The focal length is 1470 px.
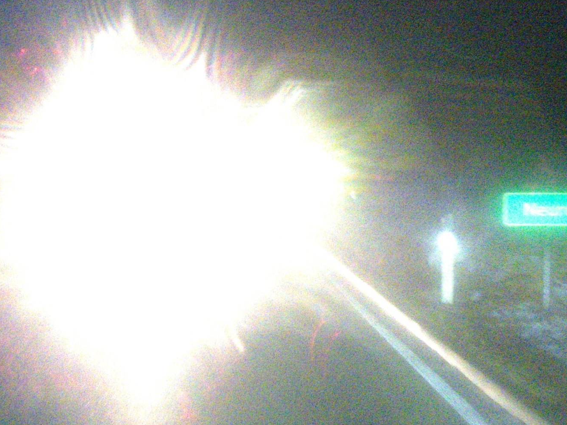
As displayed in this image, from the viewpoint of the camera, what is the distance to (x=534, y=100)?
51.0 ft

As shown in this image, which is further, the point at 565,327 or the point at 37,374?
the point at 565,327

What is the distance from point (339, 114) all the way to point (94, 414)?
5695 cm

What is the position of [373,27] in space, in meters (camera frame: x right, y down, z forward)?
(4.03, -8.27, 65.89)

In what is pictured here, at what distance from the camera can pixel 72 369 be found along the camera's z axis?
40.7 feet

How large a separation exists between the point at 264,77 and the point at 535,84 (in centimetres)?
5112

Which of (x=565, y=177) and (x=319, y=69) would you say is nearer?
(x=565, y=177)

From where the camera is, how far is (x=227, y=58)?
66102 millimetres

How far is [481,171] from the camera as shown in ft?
51.4

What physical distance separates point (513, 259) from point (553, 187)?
862 millimetres

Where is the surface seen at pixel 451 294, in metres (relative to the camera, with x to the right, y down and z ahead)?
(1.98, 0.96, 17.28)

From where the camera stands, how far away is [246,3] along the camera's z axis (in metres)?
65.9

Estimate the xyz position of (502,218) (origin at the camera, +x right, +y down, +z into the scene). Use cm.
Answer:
(233, 6, 1565)

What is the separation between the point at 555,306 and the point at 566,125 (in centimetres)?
191

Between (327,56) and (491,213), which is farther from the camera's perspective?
(327,56)

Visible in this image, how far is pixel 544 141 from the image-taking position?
612 inches

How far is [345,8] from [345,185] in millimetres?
7931

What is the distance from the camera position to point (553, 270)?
613 inches

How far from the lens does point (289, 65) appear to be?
6621 cm

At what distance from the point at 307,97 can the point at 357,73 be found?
2.47 metres

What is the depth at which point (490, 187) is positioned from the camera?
15.6 meters

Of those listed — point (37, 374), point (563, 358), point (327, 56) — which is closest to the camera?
point (37, 374)

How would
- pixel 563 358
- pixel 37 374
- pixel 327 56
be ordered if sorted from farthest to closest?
pixel 327 56 > pixel 563 358 > pixel 37 374
